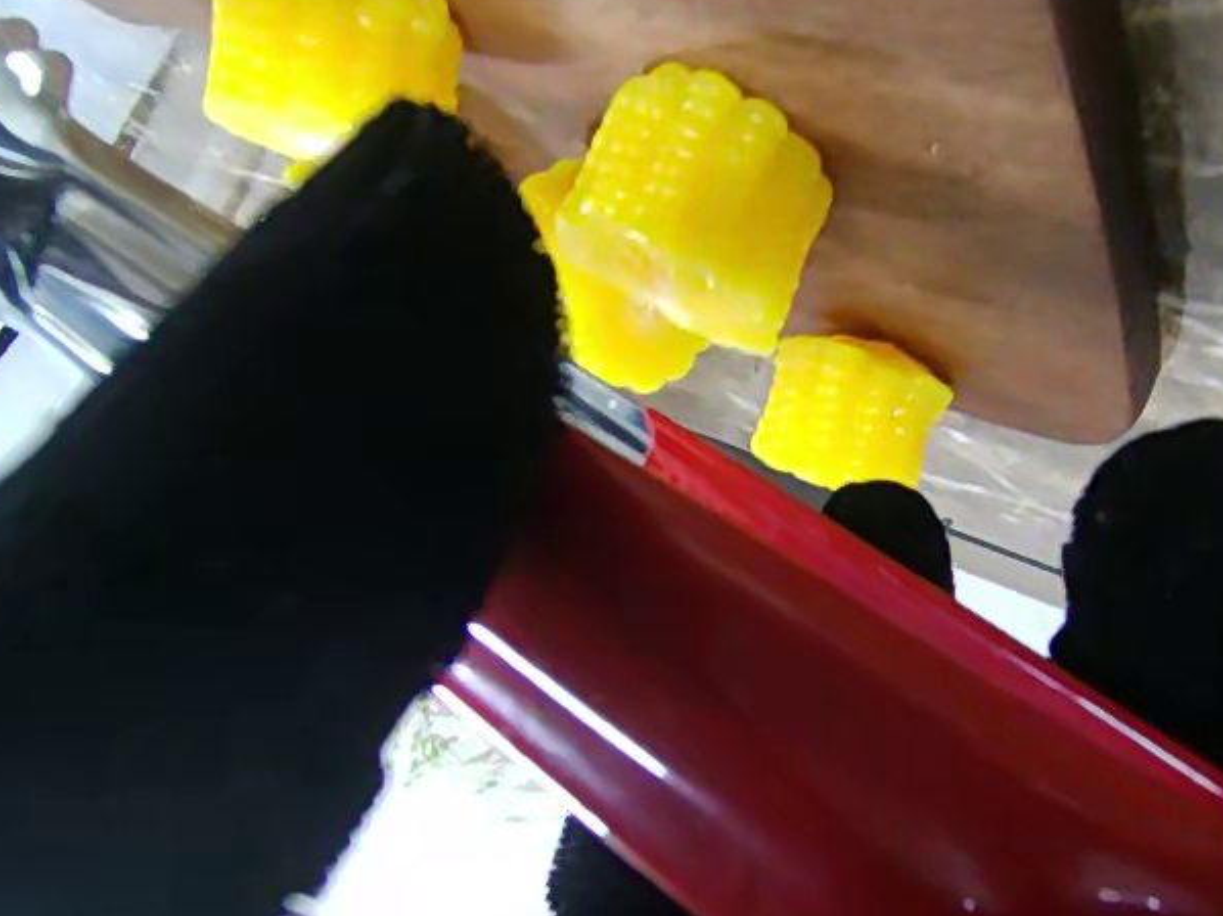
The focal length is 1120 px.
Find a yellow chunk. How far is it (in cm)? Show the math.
Pixel: (696, 211)
Edge pixels: (587, 153), (809, 247)
Size in the image = √((809 − 587)² + (247 − 153)²) = 241 px
True size ≈ 4.4 cm
Distance from the camera = focal length × true size / size in the image = 1120 × 4.4 / 241 = 20.4 cm
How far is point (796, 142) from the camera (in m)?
0.203
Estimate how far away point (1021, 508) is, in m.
0.418
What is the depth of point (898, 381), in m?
0.270
